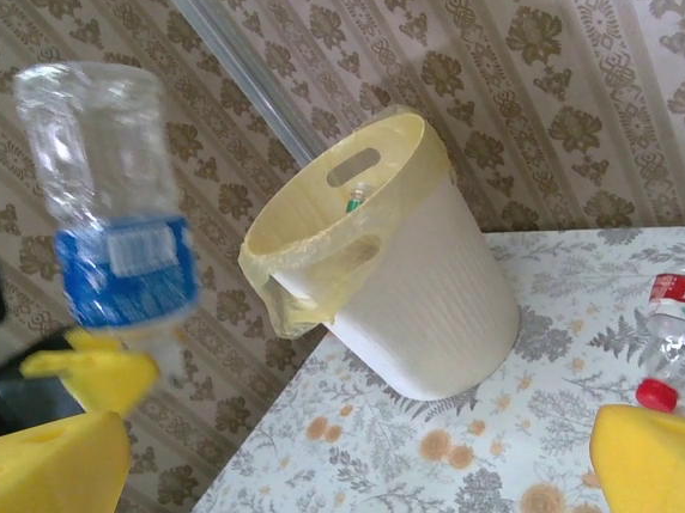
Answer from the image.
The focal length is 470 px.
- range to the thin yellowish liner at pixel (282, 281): 502 mm
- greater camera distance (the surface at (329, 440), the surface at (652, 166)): the surface at (329, 440)
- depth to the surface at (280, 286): 507 mm
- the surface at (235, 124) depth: 868 mm
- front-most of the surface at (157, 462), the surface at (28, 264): the surface at (28, 264)
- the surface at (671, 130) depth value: 523 mm
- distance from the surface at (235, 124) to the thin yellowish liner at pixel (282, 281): 474 mm
